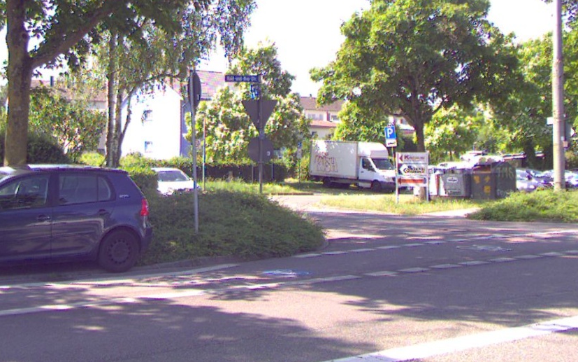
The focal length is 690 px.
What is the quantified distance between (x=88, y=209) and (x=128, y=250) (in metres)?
0.95

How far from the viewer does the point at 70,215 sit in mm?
9315

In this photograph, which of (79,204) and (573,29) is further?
(573,29)

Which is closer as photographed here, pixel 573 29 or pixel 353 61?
pixel 573 29

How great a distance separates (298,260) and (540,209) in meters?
13.5

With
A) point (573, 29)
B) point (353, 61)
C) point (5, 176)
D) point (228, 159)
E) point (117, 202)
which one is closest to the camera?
point (5, 176)

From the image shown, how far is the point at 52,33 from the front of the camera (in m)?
12.3

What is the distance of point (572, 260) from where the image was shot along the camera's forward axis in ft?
36.7

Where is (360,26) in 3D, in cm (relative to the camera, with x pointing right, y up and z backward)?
(270, 584, -2798)

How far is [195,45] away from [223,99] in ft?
76.0

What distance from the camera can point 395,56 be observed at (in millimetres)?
26687

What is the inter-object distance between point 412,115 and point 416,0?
519 cm

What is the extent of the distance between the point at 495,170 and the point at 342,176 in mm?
15305

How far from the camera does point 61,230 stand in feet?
30.4

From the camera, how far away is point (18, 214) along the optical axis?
885 cm

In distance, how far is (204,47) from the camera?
21203mm

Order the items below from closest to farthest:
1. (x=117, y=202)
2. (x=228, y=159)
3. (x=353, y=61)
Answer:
(x=117, y=202) → (x=353, y=61) → (x=228, y=159)

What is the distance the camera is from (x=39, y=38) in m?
13.2

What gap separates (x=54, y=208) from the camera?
30.0 ft

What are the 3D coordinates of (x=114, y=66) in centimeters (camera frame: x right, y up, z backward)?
(-525, 331, -2009)

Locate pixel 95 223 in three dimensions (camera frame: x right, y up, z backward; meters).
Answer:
(-2.76, -0.59, -9.55)

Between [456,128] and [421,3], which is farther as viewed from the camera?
[456,128]

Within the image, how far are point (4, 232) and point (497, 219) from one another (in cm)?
1392
